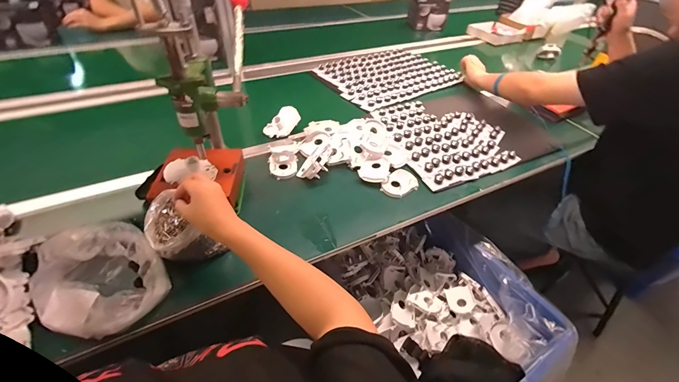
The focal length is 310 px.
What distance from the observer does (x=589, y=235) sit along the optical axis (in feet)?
2.876

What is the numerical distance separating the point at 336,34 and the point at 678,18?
4.210 ft

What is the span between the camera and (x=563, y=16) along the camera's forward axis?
1.483 metres

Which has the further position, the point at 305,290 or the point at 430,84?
the point at 430,84

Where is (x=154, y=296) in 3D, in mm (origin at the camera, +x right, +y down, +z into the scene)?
(-280, 160, 467)

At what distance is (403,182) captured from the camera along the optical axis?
70.7 cm

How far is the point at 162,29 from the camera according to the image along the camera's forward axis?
0.437 meters

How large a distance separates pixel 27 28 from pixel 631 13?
1981 millimetres

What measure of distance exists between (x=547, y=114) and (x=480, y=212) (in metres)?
0.372

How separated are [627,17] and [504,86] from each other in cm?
36.4

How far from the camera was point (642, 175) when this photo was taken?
2.665 feet

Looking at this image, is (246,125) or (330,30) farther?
(330,30)

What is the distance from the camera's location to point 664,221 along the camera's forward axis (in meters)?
0.770

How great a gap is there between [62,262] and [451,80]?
119.3cm

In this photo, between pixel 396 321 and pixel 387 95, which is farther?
pixel 387 95

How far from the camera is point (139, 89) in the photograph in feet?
3.314

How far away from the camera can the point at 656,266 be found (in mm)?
1222

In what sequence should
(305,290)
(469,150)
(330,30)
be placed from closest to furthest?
(305,290) < (469,150) < (330,30)

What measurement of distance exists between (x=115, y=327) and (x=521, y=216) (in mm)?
1143

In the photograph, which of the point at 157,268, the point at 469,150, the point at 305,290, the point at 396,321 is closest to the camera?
the point at 305,290

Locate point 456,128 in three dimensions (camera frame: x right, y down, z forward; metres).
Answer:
(0.341, -0.182, 0.896)

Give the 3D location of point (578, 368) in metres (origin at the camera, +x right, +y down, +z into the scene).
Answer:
(0.887, 0.657, 1.142)

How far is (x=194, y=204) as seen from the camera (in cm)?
44.6
